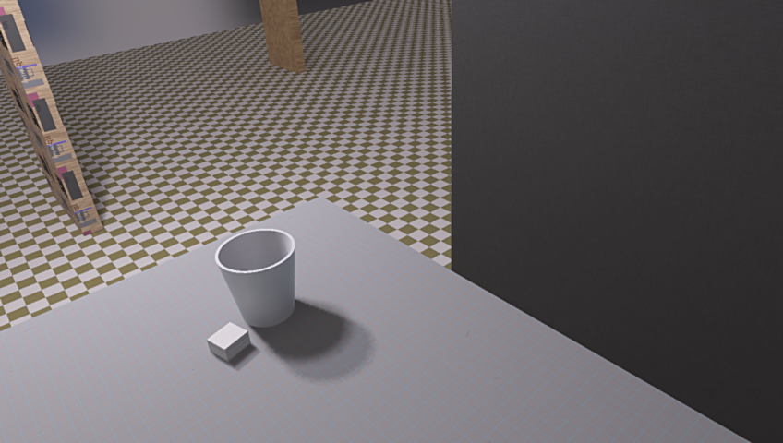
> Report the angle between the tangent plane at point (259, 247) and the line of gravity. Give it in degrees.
9°
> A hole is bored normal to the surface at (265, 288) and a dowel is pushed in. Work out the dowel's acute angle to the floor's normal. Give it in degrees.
81°
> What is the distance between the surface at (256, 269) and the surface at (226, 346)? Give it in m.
0.107 meters
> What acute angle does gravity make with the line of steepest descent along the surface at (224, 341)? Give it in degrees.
89°
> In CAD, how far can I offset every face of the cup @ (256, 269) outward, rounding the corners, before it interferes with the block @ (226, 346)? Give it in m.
0.017 meters
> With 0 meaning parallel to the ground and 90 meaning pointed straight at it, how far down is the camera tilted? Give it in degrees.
31°
